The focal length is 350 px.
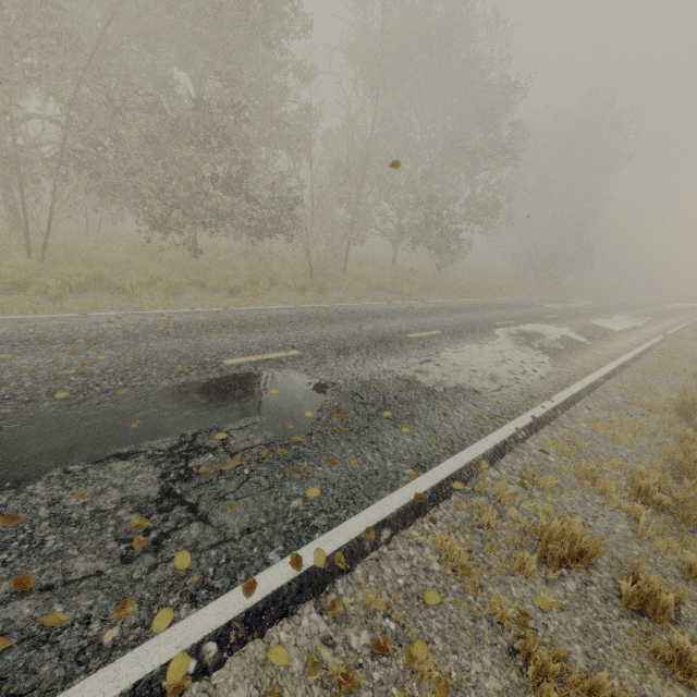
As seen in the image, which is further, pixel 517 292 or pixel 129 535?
pixel 517 292

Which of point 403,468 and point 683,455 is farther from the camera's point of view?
point 683,455

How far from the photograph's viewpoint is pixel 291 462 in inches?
151

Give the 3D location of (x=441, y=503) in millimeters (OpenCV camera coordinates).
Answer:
(1028, 1713, 3848)

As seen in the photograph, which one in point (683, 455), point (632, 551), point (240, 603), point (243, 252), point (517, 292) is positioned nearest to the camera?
point (240, 603)

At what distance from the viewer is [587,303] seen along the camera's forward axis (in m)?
24.7

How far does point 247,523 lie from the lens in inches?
120

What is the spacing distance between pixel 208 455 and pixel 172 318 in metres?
5.09

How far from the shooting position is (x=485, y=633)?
8.76 ft

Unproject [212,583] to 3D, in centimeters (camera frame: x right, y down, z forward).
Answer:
(-99, 171, 254)

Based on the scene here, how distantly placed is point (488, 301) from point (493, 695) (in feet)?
59.2

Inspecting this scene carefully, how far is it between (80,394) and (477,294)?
67.1 ft

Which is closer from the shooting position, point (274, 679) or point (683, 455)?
point (274, 679)

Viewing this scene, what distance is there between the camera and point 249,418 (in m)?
4.44

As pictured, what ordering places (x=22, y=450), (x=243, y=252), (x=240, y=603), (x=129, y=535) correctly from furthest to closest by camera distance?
(x=243, y=252) → (x=22, y=450) → (x=129, y=535) → (x=240, y=603)

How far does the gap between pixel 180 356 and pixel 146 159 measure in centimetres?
1174

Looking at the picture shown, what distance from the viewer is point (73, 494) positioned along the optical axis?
2.97 m

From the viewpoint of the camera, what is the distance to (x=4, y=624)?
209cm

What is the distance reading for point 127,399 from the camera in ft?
14.4

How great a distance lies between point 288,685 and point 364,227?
23.0 m

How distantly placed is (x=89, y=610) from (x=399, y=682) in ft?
6.76

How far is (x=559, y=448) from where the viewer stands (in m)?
5.23
